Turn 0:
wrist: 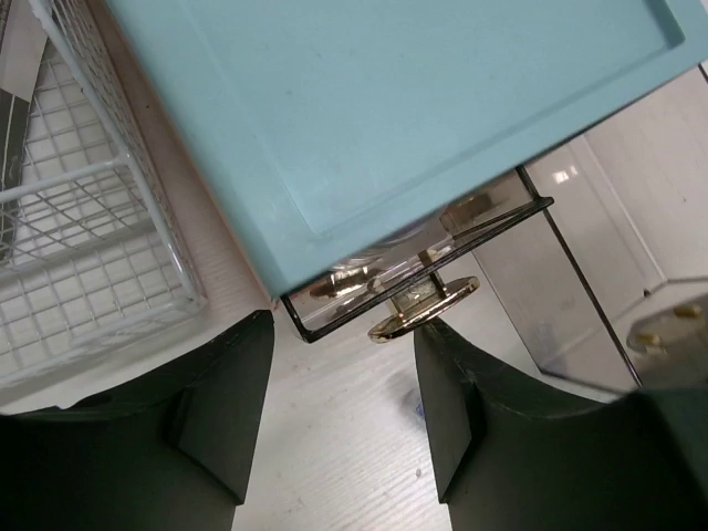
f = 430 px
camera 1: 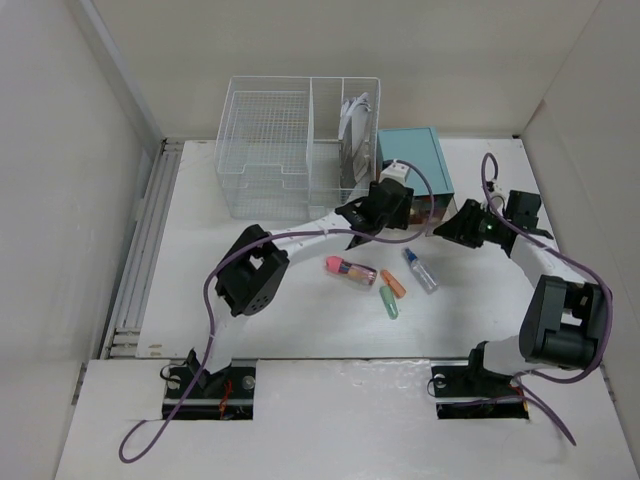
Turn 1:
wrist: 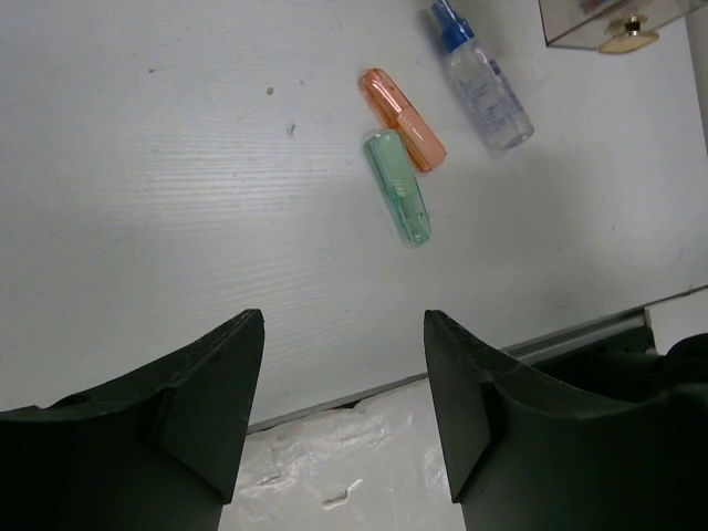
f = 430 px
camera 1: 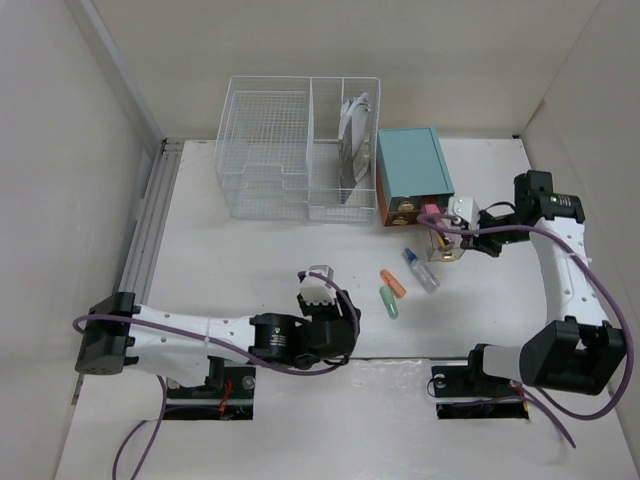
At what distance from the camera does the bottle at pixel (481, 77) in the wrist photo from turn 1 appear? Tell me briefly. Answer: Roughly 33.8 centimeters from the viewpoint.
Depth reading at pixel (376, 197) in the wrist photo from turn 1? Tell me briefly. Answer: Roughly 31.2 centimeters.
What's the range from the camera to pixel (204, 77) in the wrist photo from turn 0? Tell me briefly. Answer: 10.2 centimeters, roughly.
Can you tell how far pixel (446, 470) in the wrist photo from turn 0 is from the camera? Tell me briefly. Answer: Maybe 9.6 centimeters.
